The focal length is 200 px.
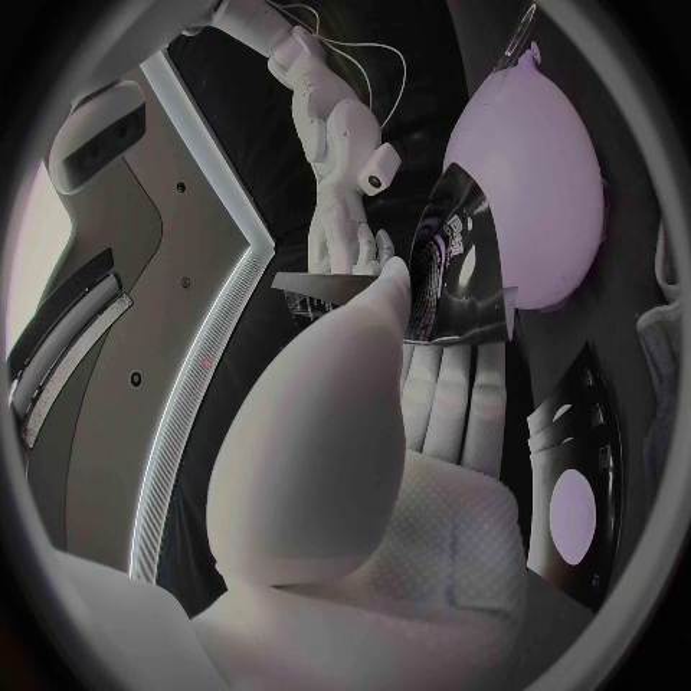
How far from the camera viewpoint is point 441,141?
2.656ft

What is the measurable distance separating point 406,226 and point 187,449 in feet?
6.028

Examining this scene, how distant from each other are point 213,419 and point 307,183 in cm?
142.8

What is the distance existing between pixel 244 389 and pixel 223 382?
0.267m

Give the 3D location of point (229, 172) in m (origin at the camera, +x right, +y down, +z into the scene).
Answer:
(-0.928, -1.092, 1.144)

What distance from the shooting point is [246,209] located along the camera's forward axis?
1341 millimetres

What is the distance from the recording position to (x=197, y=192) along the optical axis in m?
0.988

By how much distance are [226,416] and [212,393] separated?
0.290 metres

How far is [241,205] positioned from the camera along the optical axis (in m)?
1.294

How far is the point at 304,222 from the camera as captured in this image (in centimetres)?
145.8

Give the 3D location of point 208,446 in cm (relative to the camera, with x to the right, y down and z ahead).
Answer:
(-84.8, 49.2, 95.0)

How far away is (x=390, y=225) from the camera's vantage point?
3.484ft

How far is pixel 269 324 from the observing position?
1167mm

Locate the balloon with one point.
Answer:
[526,180]

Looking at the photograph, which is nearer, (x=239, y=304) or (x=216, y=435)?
(x=216, y=435)

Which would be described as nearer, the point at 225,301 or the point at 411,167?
the point at 411,167

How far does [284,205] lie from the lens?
1370mm
